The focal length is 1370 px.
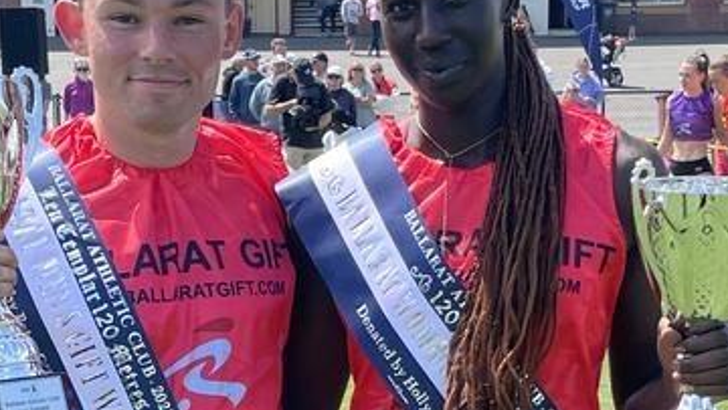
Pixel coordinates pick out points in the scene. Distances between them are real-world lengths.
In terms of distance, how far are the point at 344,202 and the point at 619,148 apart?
46cm

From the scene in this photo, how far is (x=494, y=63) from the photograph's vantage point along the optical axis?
7.04ft

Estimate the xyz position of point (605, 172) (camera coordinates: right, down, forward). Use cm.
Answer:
(38, -5, 216)

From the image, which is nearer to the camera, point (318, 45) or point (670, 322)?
point (670, 322)

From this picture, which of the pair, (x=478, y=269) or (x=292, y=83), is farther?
(x=292, y=83)

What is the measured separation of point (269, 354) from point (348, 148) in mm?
382

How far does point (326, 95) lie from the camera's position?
45.6 feet

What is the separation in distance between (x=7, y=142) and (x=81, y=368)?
0.39m

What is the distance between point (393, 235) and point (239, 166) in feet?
0.97

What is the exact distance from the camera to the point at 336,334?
2.33 m

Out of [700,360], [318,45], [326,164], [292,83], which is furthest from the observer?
[318,45]

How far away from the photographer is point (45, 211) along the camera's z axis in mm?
2182

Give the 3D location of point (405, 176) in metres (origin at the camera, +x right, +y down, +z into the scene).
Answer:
(0.07, -0.05, 2.26)

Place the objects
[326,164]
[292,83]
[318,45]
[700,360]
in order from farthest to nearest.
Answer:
1. [318,45]
2. [292,83]
3. [326,164]
4. [700,360]

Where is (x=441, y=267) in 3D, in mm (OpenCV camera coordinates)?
(124, 100, 2184)

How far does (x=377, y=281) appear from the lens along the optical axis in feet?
7.34

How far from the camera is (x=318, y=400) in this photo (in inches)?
91.6

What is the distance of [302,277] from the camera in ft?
7.60

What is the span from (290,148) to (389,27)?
463 inches

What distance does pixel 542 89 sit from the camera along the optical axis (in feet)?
7.22

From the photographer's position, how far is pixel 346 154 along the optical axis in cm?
232

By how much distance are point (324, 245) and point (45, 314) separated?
466 millimetres
